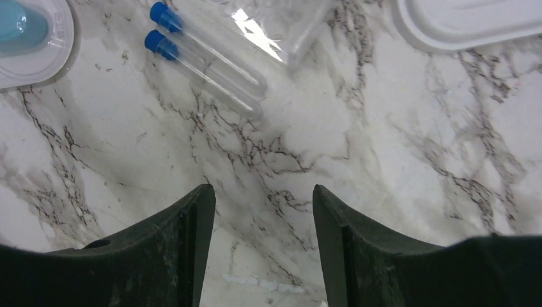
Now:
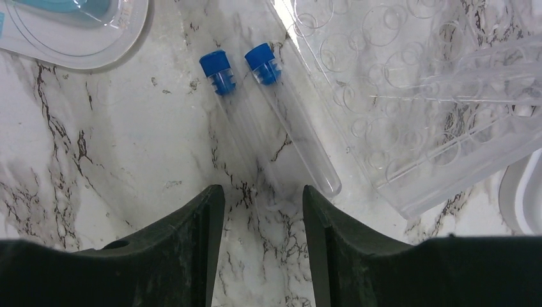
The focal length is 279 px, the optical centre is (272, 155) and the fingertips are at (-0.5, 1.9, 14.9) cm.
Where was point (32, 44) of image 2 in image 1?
[10, 77]
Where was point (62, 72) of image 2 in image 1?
[37, 89]
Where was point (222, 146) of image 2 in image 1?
[163, 91]
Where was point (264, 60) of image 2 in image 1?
[162, 12]
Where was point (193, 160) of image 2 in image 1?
[147, 111]
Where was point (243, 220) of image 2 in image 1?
[204, 143]
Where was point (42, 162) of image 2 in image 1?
[47, 162]
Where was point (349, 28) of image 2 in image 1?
out of view
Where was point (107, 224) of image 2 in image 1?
[107, 191]
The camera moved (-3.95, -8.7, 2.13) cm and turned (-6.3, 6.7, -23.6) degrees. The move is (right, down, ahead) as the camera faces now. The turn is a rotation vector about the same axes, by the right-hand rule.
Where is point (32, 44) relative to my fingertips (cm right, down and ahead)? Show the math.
Match in image 1: (10, 77)
Lens distortion: small
With the camera's turn undone = (10, 77) rotated by (6.3, -6.7, 23.6) degrees = (-5, -96)
Disparity in y = -96 - 44 = -140 px
Pixels from centre = -96 - 155 = -251 px
Depth = (focal length · move down - pixels from centre · move ahead) / disparity = (279 · (-8.7) - (-251) · 2.13) / (-140) = (-2427.3 - (-534.63)) / (-140) = -1892.67 / (-140) = 13.5 cm
Right of the camera ≈ -11.8 cm
Down from the camera ≈ -5.5 cm
From the fingertips = (right, down, depth) - fingertips = (-11.8, -5.5, 13.5) - (-0.5, 1.9, 14.9) = (-11.3, -7.4, -1.4) cm
Between the fingers? no
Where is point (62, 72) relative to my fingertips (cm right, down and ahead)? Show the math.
Match in image 1: (37, 89)
Lens distortion: small
With the camera's turn undone = (37, 89) rotated by (6.3, -6.7, 23.6) degrees = (23, -66)
Disparity in y = -66 - 72 = -138 px
Pixels from centre = -66 - 155 = -221 px
Depth = (focal length · move down - pixels from centre · move ahead) / disparity = (279 · (-8.7) - (-221) · 2.13) / (-138) = (-2427.3 - (-470.73)) / (-138) = -1956.57 / (-138) = 14.2 cm
Right of the camera ≈ -10.9 cm
Down from the camera ≈ -4.3 cm
From the fingertips = (right, down, depth) - fingertips = (-10.9, -4.3, 14.2) - (-0.5, 1.9, 14.9) = (-10.4, -6.2, -0.7) cm
Between the fingers? no
